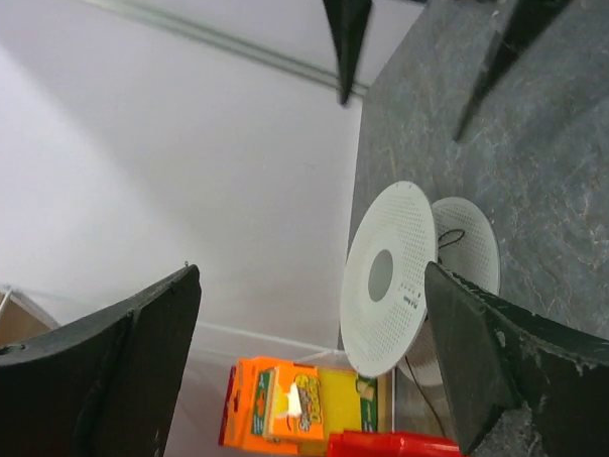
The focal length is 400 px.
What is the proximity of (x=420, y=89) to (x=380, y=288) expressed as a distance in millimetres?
328

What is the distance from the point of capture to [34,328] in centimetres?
44.9

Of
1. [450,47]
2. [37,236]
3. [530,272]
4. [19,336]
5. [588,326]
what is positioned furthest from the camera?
[37,236]

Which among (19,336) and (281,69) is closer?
(19,336)

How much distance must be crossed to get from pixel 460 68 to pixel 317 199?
0.362 meters

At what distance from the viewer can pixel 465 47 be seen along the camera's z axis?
1.564ft

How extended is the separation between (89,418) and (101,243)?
616 millimetres

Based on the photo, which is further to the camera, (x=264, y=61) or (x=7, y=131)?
(x=264, y=61)

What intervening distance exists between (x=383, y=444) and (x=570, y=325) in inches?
6.27

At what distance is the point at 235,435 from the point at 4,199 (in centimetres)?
49.4

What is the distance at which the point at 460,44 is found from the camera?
19.38 inches

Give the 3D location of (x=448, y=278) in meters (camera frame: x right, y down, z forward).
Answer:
(0.047, 0.017, 0.128)

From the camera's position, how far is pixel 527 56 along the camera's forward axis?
0.363 m

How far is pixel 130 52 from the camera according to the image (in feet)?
2.477

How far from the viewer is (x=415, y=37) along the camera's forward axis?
0.636 m

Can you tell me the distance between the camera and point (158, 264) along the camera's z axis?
0.642 m

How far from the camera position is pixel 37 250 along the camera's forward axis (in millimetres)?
601

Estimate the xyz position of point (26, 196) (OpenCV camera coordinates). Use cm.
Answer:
(-43.1, -5.0, 62.1)

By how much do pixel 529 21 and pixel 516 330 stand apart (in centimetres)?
17.6

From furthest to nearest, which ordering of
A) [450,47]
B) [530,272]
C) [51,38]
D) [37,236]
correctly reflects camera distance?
[51,38] > [37,236] > [450,47] > [530,272]

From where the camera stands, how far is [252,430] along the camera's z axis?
443 mm

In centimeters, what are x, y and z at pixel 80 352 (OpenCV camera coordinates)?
(-4.3, 2.4, 7.7)
